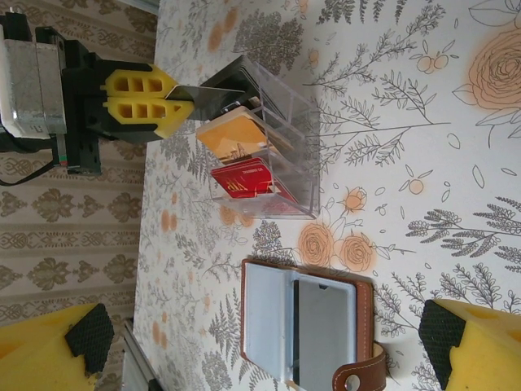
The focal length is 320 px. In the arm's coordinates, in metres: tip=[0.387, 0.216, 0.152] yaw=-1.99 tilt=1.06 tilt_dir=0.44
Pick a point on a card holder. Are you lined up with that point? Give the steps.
Card holder: at (266, 299)
Where the gripper would land if lowered straight down: (466, 281)
Error right in the image ≈ -0.169 m
Error up in the image ≈ -0.026 m
Image right, in the arm's axes = (cos(yaw), sin(yaw)) = (cos(-1.99), sin(-1.99)) = (-0.407, -0.913)
Image up, in the arm's axes = (-sin(yaw), cos(yaw)) = (0.913, -0.407)
Move = error right * image right + error up * image up = -0.169 * (-0.407, -0.913) + (-0.026) * (0.913, -0.407) = (0.045, 0.165) m
Goal = tip + move = (0.387, 0.216) + (0.045, 0.165) = (0.432, 0.381) m
Length of the move = sqrt(0.045^2 + 0.165^2) = 0.171 m
Lined up (within 0.02 m)? 0.171 >= 0.02, so no
